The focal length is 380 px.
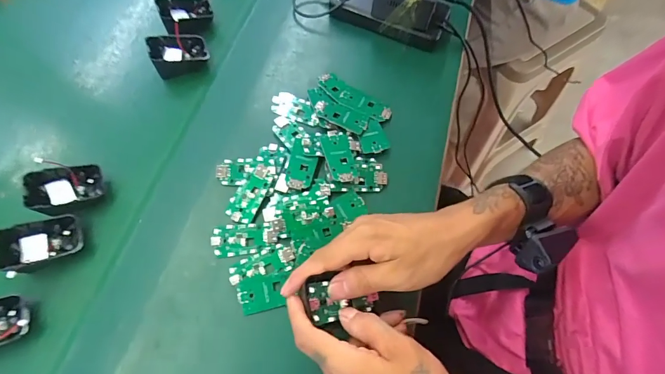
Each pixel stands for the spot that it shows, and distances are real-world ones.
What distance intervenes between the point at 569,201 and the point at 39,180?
0.53 meters

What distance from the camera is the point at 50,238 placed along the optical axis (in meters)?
0.38

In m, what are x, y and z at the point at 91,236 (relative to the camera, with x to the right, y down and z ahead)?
(-0.257, 0.052, 0.403)

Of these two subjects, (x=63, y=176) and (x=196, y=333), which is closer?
(x=196, y=333)

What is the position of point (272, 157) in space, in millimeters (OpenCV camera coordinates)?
(-67, -33, 423)

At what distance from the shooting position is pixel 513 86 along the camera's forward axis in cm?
86.7

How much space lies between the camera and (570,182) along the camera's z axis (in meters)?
0.37

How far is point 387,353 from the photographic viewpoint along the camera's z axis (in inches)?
10.68

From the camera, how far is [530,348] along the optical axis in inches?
15.77

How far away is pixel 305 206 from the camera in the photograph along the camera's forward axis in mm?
395

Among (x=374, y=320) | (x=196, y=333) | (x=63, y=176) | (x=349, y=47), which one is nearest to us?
(x=374, y=320)

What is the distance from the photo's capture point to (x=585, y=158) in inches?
14.86

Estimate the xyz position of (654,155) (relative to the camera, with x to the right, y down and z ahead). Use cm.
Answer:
(25.4, -2.5, 29.9)

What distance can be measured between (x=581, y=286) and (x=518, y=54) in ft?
2.02

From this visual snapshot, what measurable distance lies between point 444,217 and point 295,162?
0.17 m

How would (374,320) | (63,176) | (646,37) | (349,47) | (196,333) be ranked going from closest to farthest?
(374,320) → (196,333) → (63,176) → (349,47) → (646,37)

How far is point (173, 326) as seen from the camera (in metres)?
0.35

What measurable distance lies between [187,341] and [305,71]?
33.6cm

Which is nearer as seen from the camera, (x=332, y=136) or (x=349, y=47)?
(x=332, y=136)

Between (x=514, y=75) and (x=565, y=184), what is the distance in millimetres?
586

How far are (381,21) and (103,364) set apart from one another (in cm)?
49.3

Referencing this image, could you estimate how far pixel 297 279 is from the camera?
305 millimetres
